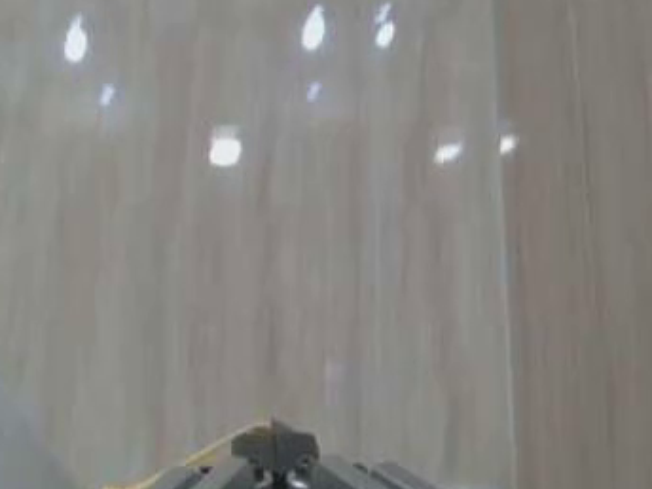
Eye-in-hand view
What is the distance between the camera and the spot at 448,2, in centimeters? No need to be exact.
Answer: 78cm
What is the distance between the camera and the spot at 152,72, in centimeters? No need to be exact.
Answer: 77cm
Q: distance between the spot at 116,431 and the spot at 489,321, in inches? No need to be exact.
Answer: 17in
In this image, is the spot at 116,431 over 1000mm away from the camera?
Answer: no
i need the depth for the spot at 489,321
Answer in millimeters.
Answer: 714mm
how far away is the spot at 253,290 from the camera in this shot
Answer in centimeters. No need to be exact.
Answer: 72cm
